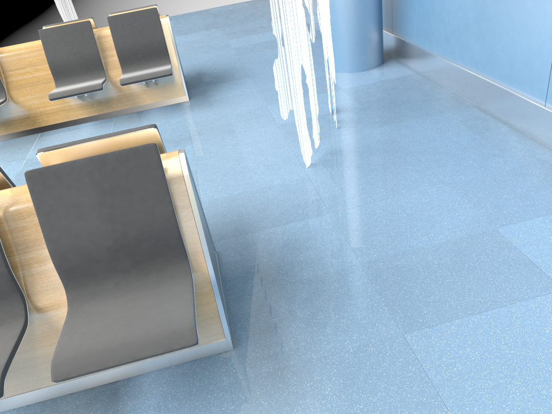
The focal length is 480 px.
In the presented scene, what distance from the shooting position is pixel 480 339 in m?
1.92

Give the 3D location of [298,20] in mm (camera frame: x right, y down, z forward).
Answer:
(137, -1141, 2919)

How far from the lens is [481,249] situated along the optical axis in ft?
7.75

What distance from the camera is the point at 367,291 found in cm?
223

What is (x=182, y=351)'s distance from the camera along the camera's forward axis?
6.65 ft

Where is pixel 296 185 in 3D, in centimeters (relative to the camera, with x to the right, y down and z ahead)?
(14, -14, 315)

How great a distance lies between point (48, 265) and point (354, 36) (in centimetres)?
380

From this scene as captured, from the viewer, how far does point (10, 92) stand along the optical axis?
4.68 m

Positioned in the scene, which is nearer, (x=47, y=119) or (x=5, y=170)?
(x=5, y=170)

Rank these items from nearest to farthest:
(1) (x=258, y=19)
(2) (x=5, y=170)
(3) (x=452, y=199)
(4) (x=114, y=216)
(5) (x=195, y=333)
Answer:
(5) (x=195, y=333) → (4) (x=114, y=216) → (3) (x=452, y=199) → (2) (x=5, y=170) → (1) (x=258, y=19)

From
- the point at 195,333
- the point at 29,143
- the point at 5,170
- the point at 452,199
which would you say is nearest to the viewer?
the point at 195,333

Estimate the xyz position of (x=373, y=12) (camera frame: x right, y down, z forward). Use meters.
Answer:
(0.94, -1.89, 4.64)

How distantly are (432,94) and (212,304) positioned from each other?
300cm

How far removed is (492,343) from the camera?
1.89 m

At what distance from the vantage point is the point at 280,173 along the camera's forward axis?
3332 mm

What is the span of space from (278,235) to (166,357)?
0.96 metres

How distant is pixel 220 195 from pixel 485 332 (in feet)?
6.07

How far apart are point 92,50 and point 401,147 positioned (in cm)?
316

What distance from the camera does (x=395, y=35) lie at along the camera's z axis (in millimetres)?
4933

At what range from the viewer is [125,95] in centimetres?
484

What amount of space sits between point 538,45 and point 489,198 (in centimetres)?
109

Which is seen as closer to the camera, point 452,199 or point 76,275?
point 76,275
